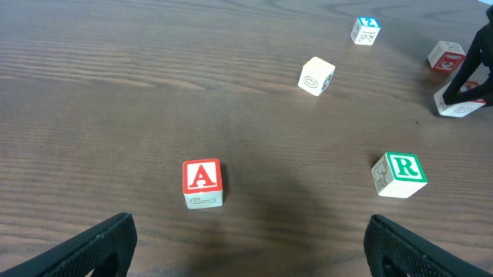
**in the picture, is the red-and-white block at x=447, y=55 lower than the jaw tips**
no

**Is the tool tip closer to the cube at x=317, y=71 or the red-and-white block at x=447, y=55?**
cube

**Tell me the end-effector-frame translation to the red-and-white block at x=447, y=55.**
right: 0.279 m, up: 0.026 m and forward: 0.294 m

